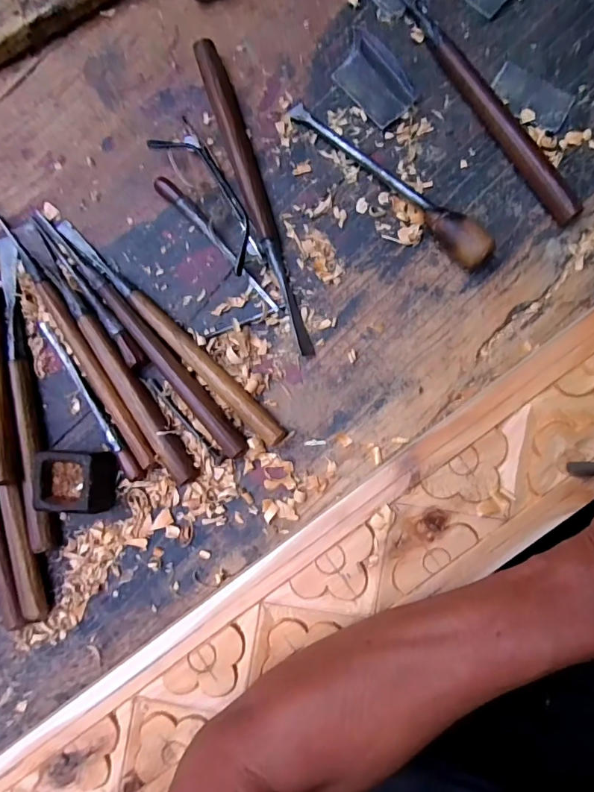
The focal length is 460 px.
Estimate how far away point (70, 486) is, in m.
0.332
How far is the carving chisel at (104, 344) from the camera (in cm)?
35.4
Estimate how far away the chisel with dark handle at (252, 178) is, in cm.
34.7
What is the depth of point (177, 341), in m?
0.342
